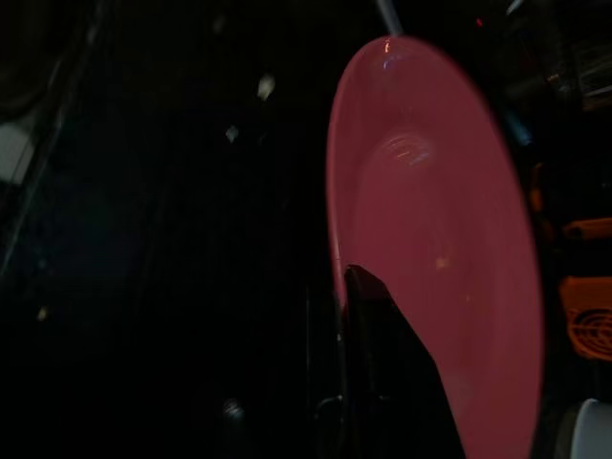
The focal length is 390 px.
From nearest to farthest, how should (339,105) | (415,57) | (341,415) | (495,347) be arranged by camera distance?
(341,415) → (339,105) → (415,57) → (495,347)

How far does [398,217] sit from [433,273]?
0.034 meters

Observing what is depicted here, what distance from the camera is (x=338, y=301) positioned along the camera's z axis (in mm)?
85

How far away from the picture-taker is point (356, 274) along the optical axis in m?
0.093

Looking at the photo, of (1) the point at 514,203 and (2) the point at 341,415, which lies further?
(1) the point at 514,203

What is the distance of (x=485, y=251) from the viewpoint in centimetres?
21.5

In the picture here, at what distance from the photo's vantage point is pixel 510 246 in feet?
0.722

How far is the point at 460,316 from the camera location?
0.188 metres

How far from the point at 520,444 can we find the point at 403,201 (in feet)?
0.407

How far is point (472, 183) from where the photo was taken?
21.0cm

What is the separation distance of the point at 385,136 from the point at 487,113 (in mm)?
72

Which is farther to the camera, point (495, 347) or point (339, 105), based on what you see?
point (495, 347)

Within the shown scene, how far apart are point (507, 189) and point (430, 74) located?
0.286ft

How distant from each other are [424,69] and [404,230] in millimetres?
71

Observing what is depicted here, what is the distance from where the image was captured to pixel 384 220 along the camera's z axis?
160 millimetres

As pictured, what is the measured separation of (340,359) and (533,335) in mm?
170

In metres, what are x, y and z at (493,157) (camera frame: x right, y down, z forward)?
(0.102, -0.034, 0.210)

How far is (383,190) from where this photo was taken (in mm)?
163

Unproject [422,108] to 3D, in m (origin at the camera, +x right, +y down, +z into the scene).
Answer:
(0.053, -0.052, 0.179)

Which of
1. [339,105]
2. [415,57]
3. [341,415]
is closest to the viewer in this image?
[341,415]

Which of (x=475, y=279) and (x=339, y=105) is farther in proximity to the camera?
(x=475, y=279)

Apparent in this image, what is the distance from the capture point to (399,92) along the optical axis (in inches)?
6.31

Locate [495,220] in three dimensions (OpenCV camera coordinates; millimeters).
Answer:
(107, 0, 219)
